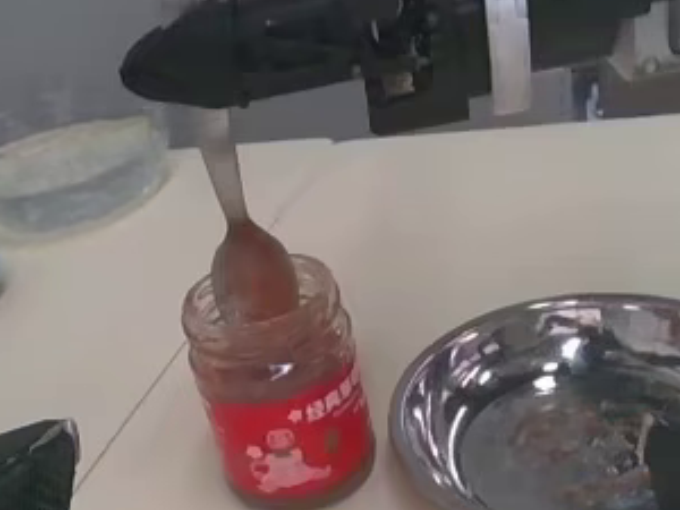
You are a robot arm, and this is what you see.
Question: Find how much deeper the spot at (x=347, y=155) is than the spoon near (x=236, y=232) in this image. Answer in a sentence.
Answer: The depth gap between the spoon near (x=236, y=232) and the farther spot at (x=347, y=155) is 367 millimetres.

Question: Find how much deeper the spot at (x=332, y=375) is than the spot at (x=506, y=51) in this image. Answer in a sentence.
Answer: The depth gap between the spot at (x=506, y=51) and the farther spot at (x=332, y=375) is 59 millimetres.

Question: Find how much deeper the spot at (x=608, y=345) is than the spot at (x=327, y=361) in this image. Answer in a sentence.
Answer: The depth gap between the spot at (x=327, y=361) and the farther spot at (x=608, y=345) is 52 millimetres.

